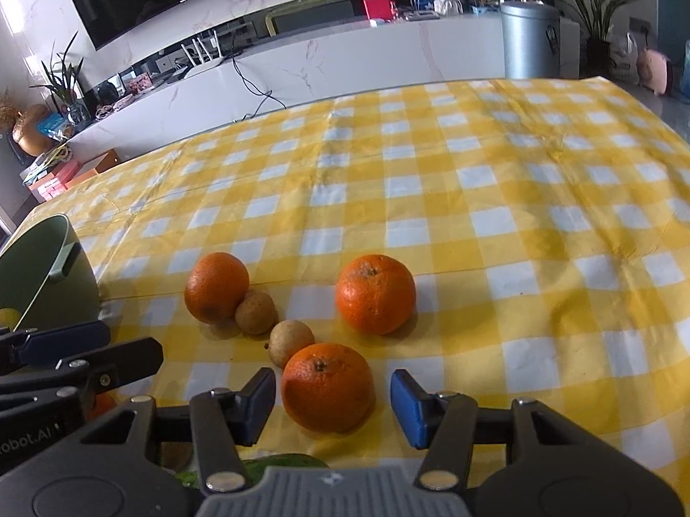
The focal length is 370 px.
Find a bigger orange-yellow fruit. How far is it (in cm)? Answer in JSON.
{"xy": [218, 280], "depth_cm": 21.1}
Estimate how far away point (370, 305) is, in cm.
18.4
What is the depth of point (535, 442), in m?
0.065
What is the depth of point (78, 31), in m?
1.264
